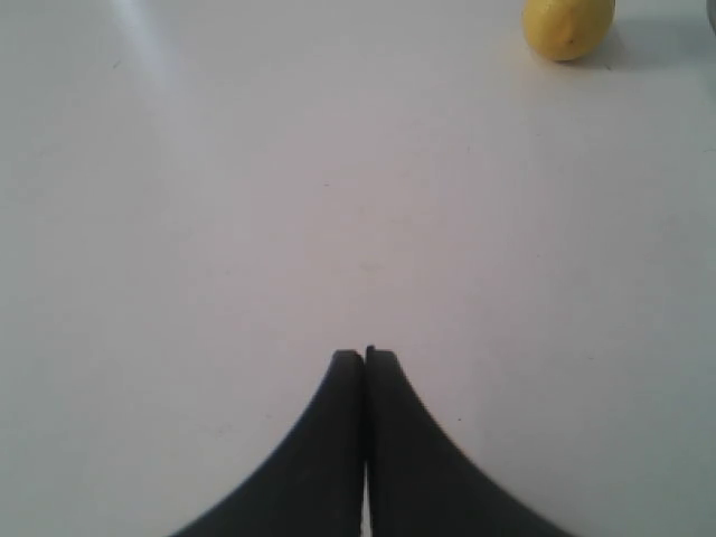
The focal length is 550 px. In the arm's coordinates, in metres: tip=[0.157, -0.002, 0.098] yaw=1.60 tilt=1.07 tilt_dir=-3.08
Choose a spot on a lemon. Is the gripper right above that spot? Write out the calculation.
Lemon: at (570, 25)
Going straight down, the gripper lands at: (380, 521)
Gap right in the picture: about 0.124 m
Gap up in the picture: about 0.268 m
Picture right, in the arm's axes = (cos(yaw), sin(yaw)) = (cos(1.60), sin(1.60)) = (-0.029, 1.000)
Picture up, in the arm's axes = (-sin(yaw), cos(yaw)) = (-1.000, -0.029)
Move = gap right * picture right + gap up * picture up = 0.124 * (-0.029, 1.000) + 0.268 * (-1.000, -0.029) = (-0.272, 0.116) m
Goal = tip + move = (0.157, -0.002) + (-0.272, 0.116) = (-0.115, 0.114) m
Distance to move = sqrt((-0.272)^2 + 0.116^2) = 0.296 m
Lined up (within 0.02 m)? 0.296 >= 0.02, so no
